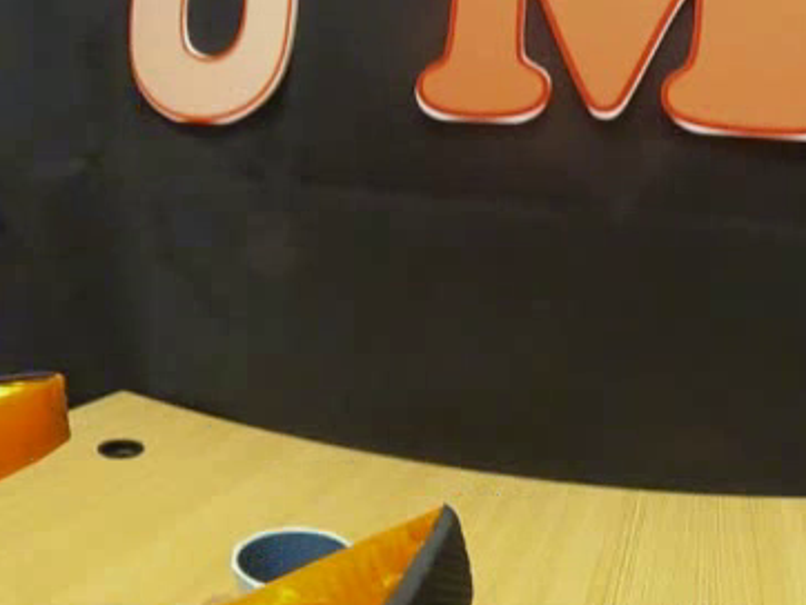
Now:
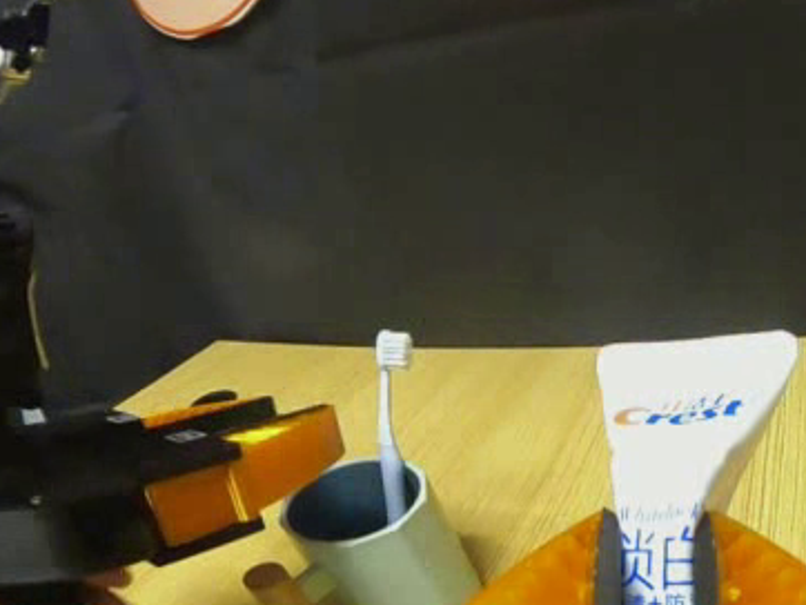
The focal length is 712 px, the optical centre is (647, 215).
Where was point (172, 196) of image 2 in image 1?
[120, 256]
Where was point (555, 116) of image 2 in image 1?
[488, 279]
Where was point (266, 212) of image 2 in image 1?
[207, 296]
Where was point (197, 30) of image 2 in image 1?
[186, 116]
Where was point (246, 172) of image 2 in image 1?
[198, 256]
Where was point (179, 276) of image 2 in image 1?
[107, 326]
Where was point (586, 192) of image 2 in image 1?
[499, 345]
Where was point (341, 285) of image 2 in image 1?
[262, 374]
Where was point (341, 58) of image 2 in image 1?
[315, 185]
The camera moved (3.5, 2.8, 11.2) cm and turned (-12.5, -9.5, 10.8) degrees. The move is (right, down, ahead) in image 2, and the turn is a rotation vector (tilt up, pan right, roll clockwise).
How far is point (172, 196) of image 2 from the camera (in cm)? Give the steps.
Same point in image 1: (120, 256)
Lens distortion: too large to triangulate
Estimated depth: about 69.8 cm
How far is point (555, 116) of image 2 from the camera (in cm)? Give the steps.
Same point in image 1: (488, 279)
Lens distortion: too large to triangulate
Estimated depth: about 53.7 cm
